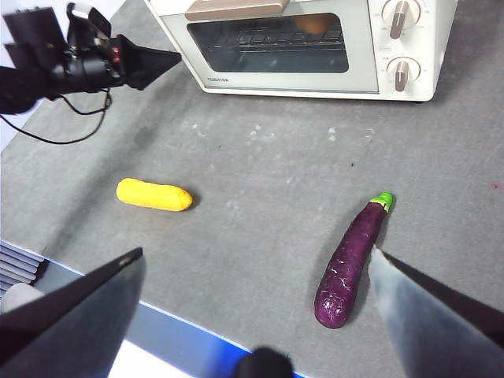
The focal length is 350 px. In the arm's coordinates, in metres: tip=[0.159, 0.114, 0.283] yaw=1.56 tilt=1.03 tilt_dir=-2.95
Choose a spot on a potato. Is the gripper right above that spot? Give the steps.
Potato: pixel (315, 24)
Going straight down, the gripper lands at: (342, 376)
Offset right in the picture ≈ 0.031 m (measured in the arm's xy plane; from this camera angle, the point appears left of the landing spot)
Offset up in the picture ≈ 0.344 m
Picture right, in the arm's axes = (cos(yaw), sin(yaw)) = (cos(1.56), sin(1.56)) = (0.011, 1.000)
Picture up, in the arm's axes = (-sin(yaw), cos(yaw)) = (-1.000, 0.011)
Move = offset right · picture right + offset up · picture up = 0.031 · (0.011, 1.000) + 0.344 · (-1.000, 0.011) = (-0.344, 0.035) m
New position = tip + move = (0.159, 0.114) + (-0.344, 0.035) = (-0.185, 0.149) m
Length of the move = √((-0.344)² + 0.035²) = 0.346 m
Lined up (within 0.02 m)? 0.346 ≥ 0.02, so no
